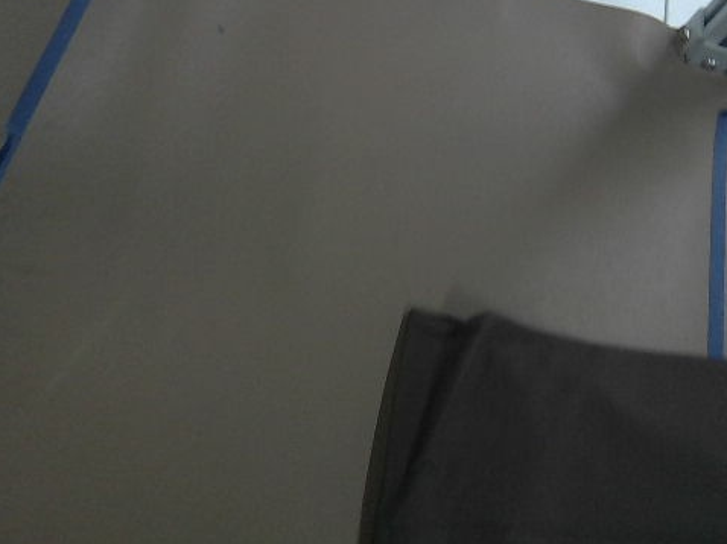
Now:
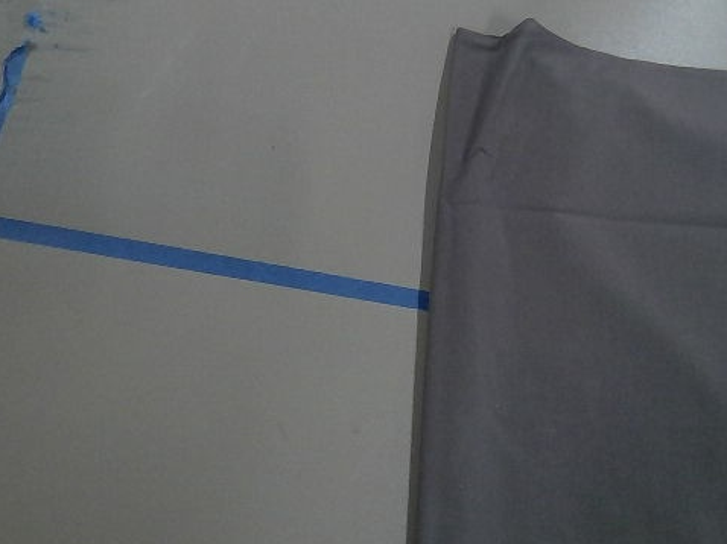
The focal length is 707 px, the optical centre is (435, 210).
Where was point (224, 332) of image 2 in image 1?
out of view
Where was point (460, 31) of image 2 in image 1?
[412, 313]
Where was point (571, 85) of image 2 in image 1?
[531, 378]
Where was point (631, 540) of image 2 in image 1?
out of view
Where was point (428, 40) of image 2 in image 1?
[377, 322]
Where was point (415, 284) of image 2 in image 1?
out of view
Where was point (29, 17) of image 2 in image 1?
out of view
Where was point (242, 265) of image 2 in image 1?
out of view
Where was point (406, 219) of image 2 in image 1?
out of view
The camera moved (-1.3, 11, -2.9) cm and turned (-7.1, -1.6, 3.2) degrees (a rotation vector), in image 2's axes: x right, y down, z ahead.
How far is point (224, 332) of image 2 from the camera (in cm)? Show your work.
Same point in image 1: out of view, so can't triangulate
Depth by eye ~ 33.9 cm
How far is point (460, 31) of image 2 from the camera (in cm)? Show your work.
Same point in image 1: (412, 313)
Lens distortion: small
Corrected for the turn = (412, 313) rotated by (7.1, 1.6, -3.2) degrees = (435, 225)
Disparity in y = 225 - 31 = 194 px
Pixels from centre = 225 - 210 = 15 px
Depth = (focal length * move down - pixels from centre * move ahead) / disparity = (707 * 11 - 15 * (-2.9)) / 194 = (7777 - (-43.5)) / 194 = 7820.5 / 194 = 40.3 cm
